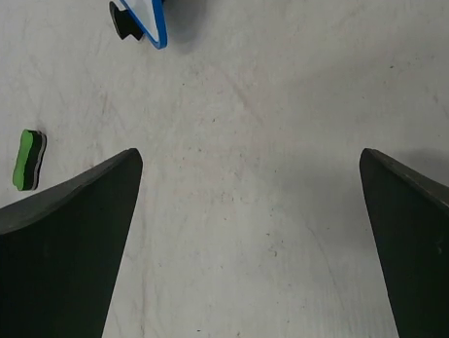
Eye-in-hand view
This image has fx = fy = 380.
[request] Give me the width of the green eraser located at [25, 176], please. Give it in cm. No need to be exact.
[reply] 3
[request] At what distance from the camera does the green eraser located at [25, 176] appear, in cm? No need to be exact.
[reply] 45
